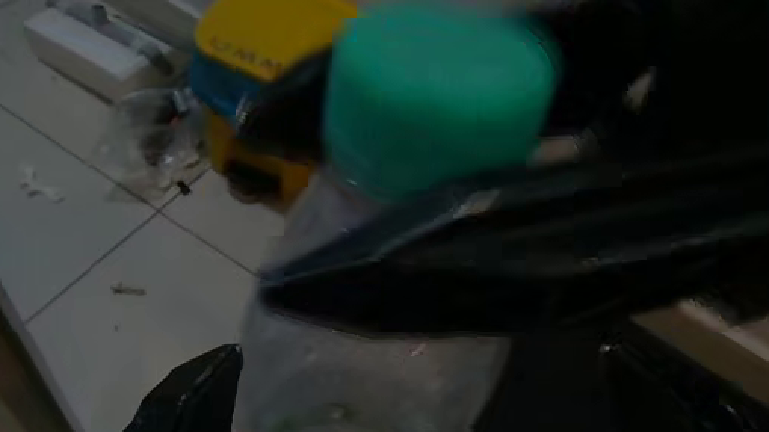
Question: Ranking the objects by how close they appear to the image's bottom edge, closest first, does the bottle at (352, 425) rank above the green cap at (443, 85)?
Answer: yes

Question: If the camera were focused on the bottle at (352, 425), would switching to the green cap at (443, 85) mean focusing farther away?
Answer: no

